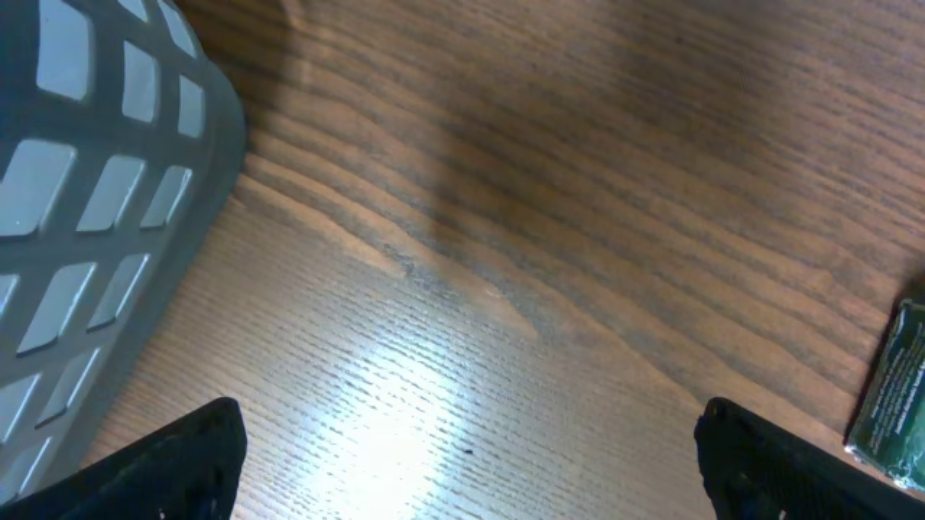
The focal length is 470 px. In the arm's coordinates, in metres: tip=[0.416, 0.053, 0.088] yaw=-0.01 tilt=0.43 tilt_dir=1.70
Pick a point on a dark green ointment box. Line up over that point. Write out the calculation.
Dark green ointment box: at (885, 445)
Spot straight below the gripper: (479, 335)
Gap right in the picture ≈ 0.150 m
Gap up in the picture ≈ -0.034 m
Picture right, in the arm's axes = (cos(yaw), sin(yaw)) = (cos(-0.01), sin(-0.01)) = (1.000, -0.010)
Picture up, in the arm's axes = (-sin(yaw), cos(yaw)) = (0.010, 1.000)
Move = gap right × picture right + gap up × picture up = 0.150 × (1.000, -0.010) + (-0.034) × (0.010, 1.000) = (0.150, -0.036) m
New position = tip + move = (0.416, 0.053) + (0.150, -0.036) = (0.566, 0.017) m
Length of the move = √(0.150² + (-0.036)²) = 0.154 m
Lined up already (within 0.02 m)? 0.154 ≥ 0.02, so no
